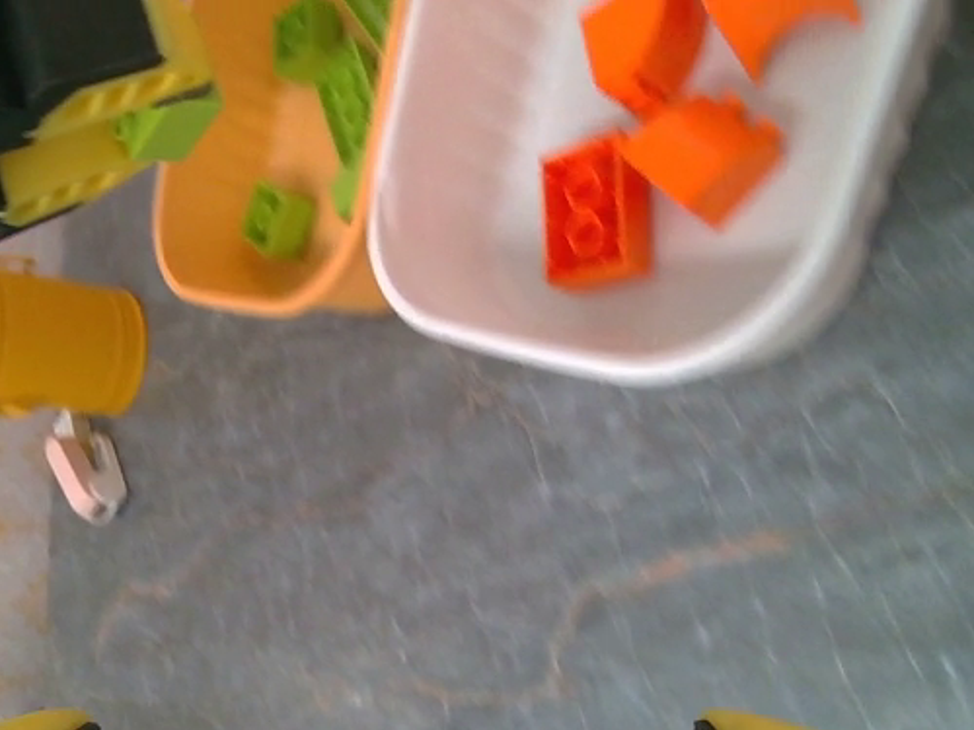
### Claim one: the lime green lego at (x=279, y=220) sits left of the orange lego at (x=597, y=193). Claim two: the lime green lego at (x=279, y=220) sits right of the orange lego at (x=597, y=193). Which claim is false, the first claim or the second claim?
the second claim

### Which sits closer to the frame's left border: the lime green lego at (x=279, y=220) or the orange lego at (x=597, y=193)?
the lime green lego

